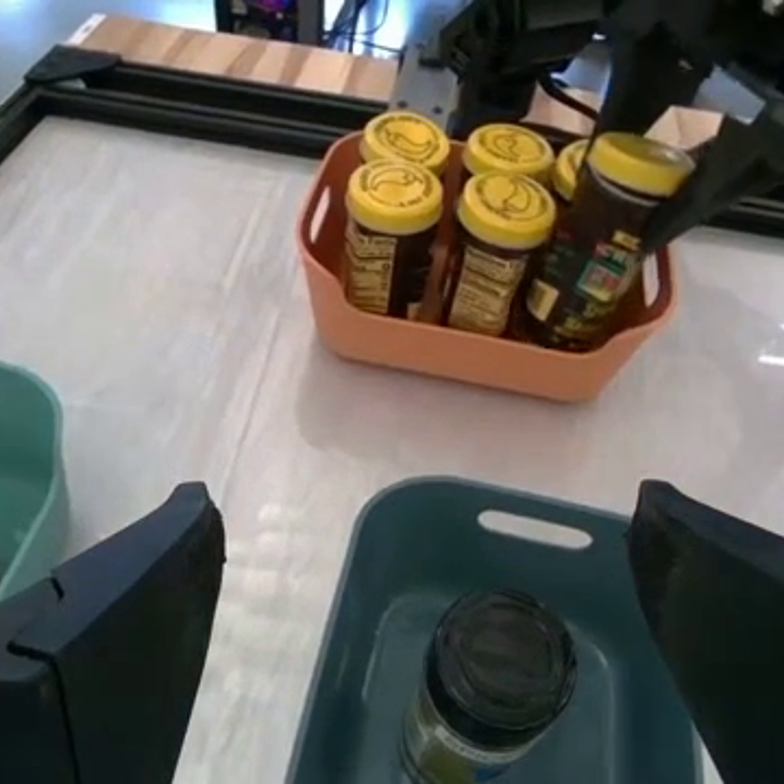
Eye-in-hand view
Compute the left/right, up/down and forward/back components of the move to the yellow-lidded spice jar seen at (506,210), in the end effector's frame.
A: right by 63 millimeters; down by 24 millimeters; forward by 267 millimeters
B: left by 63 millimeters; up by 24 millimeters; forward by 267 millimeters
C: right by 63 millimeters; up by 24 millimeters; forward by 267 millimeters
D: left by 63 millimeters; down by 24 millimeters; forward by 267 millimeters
C
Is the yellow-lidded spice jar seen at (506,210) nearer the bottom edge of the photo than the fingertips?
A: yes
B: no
B
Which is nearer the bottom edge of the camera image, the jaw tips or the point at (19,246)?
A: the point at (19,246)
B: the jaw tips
B
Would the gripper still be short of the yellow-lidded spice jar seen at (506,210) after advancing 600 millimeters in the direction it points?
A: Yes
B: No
B
